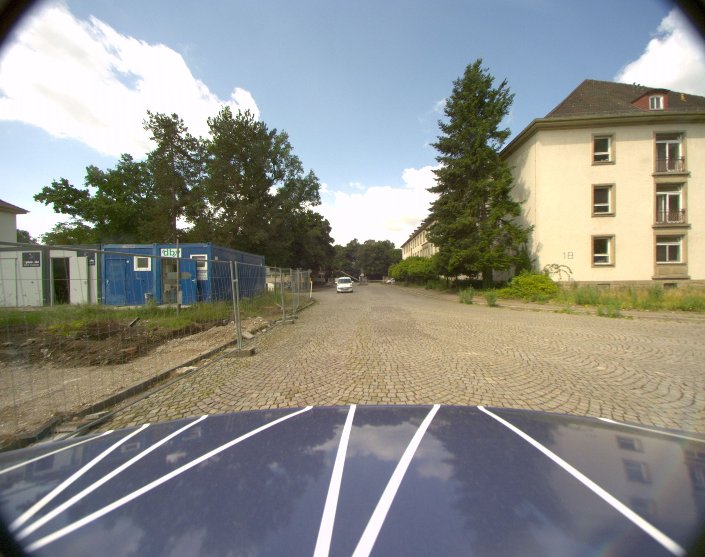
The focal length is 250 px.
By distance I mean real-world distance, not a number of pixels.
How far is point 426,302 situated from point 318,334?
10.3 meters

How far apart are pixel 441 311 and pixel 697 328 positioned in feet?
25.0

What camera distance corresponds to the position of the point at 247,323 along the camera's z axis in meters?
9.85

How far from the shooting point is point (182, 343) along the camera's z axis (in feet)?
23.2

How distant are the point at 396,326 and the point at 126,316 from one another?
9.10m

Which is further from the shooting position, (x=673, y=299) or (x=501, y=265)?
(x=501, y=265)

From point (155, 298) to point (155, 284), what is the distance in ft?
2.00

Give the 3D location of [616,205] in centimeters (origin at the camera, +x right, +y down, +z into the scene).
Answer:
(1797, -517, 1696)

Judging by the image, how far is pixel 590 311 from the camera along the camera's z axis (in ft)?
35.9

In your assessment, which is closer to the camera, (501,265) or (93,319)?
(93,319)

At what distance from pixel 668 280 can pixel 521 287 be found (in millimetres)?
11711

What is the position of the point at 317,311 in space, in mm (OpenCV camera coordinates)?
(-1873, 1578, 12760)

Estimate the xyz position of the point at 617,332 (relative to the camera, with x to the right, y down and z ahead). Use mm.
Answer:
(7605, 1470, 7158)

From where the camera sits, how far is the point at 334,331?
800 centimetres

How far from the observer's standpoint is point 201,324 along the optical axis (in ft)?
29.1

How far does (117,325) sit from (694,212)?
3208 cm

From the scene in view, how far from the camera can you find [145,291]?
423 inches

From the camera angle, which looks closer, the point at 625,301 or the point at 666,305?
the point at 666,305

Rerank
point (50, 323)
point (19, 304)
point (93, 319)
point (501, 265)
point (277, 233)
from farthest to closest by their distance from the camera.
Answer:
point (277, 233) → point (501, 265) → point (19, 304) → point (93, 319) → point (50, 323)

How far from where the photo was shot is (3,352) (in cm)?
564

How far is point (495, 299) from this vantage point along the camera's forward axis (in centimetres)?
1323

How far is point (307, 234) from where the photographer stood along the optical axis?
157 ft

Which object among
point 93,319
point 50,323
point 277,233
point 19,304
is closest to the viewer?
point 50,323
